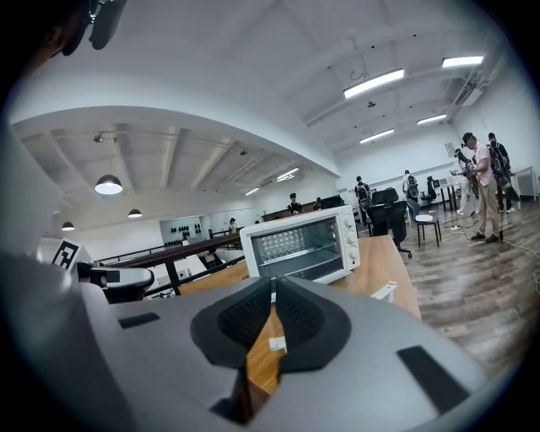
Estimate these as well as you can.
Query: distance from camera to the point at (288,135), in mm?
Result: about 2196 millimetres
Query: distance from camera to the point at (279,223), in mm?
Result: about 396 millimetres
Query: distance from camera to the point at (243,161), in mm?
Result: about 4555 millimetres
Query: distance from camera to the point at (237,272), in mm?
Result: about 710 millimetres
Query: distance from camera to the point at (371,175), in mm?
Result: about 3937 millimetres
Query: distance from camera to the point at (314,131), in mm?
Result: about 3461 millimetres
